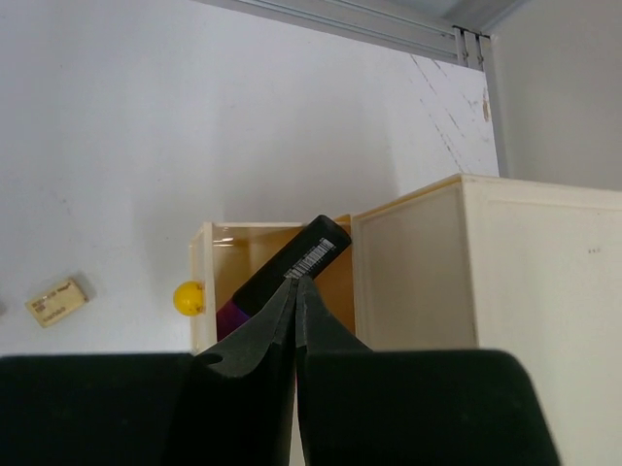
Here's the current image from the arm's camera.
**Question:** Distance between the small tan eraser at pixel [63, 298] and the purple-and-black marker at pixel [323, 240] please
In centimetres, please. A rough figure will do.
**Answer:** Around 20 centimetres.

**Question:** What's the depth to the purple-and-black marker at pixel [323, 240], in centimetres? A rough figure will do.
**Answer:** Around 20 centimetres.

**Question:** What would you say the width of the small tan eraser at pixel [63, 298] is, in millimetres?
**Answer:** Around 21 millimetres.

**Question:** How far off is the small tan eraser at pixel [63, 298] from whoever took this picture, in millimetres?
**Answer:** Around 273 millimetres.

